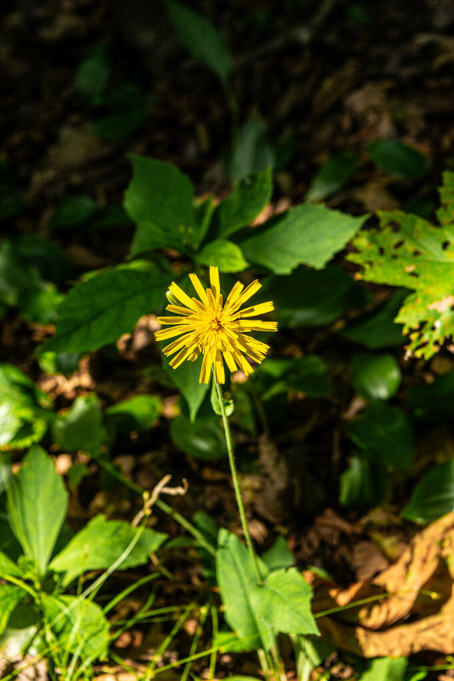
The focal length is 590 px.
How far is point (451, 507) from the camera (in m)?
0.24
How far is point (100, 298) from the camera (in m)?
0.23
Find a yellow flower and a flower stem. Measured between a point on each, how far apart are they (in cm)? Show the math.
Yellow flower: at (215, 327), depth ≈ 16.2 cm
Flower stem: at (235, 482), depth ≈ 18.8 cm
Gap across the image ≈ 4.9 cm
Depth gap = 18.8 − 16.2 = 2.6 cm
Total distance = √(gap across the image² + depth gap²) = √(4.9² + 2.6²) = 5.5 cm
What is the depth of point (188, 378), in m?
0.22
